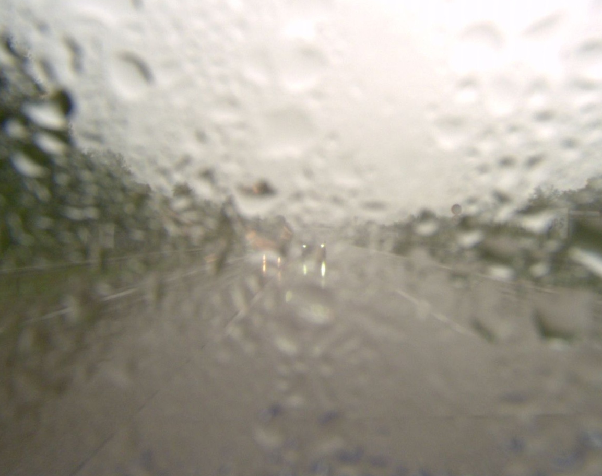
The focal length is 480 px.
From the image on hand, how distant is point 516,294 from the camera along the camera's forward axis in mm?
11990

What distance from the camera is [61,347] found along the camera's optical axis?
7.64 m

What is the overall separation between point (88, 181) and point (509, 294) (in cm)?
2841

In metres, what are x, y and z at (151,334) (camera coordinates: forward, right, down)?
(8.43, -2.65, 1.71)

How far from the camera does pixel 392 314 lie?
9589 mm

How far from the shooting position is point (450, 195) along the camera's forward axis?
1303 inches

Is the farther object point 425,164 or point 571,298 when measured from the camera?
point 425,164

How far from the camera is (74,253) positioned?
2834cm

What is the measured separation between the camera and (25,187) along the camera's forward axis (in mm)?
31730

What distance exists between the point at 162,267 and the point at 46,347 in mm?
19050

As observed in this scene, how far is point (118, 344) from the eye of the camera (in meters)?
7.64

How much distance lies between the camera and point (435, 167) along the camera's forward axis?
32.9m

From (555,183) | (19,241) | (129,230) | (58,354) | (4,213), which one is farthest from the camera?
(555,183)

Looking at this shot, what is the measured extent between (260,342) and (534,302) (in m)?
6.89

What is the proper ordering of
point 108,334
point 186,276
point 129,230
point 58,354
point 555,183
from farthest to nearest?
point 555,183 > point 129,230 > point 186,276 > point 108,334 > point 58,354

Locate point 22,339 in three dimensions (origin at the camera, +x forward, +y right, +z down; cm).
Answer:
(821, -477, 174)

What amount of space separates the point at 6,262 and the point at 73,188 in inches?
335

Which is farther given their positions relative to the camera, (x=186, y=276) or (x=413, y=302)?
(x=186, y=276)

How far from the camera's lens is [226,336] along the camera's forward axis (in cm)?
808

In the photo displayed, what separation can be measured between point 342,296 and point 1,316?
25.9 feet

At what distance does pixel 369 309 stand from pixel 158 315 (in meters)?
4.59

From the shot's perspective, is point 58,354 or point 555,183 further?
point 555,183

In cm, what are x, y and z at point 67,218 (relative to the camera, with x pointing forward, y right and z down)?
(3103, -1511, -125)
